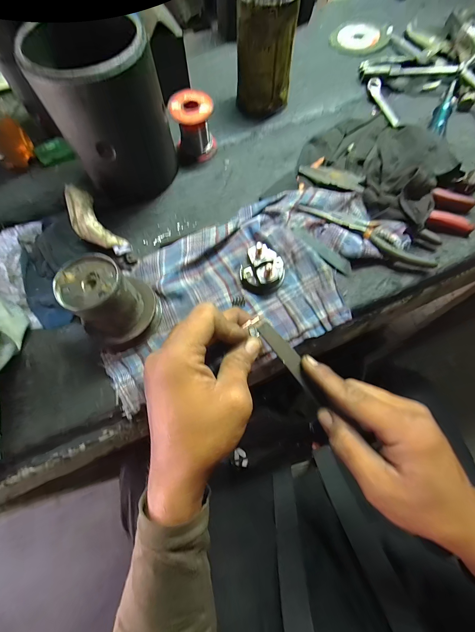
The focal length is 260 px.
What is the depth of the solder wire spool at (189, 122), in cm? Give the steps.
Endpoints: (186, 88), (204, 162)
Actual size ~ 9.7 cm
Size in pixels = sqrt((204 - 186)**2 + (162 - 88)**2) = 76 px
Distance = focal length * actual size / size in pixels = 260 * 9.7 / 76 = 33.2 cm
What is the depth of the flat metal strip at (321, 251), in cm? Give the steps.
Endpoints: (292, 227), (349, 274)
Actual size ~ 8.0 cm
Size in pixels = sqrt((349 - 292)**2 + (274 - 227)**2) = 74 px
Distance = focal length * actual size / size in pixels = 260 * 8.0 / 74 = 28.1 cm
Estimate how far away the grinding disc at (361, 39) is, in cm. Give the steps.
Endpoints: (330, 35), (389, 42)
Actual size ~ 10.3 cm
Size in pixels = sqrt((389 - 330)**2 + (42 - 35)**2) = 59 px
Distance = focal length * actual size / size in pixels = 260 * 10.3 / 59 = 45.4 cm
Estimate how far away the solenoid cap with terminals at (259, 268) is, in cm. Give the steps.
Endpoints: (261, 241), (261, 295)
Actual size ~ 5.5 cm
Size in pixels = 295 - 241 = 54 px
Distance = focal length * actual size / size in pixels = 260 * 5.5 / 54 = 26.5 cm
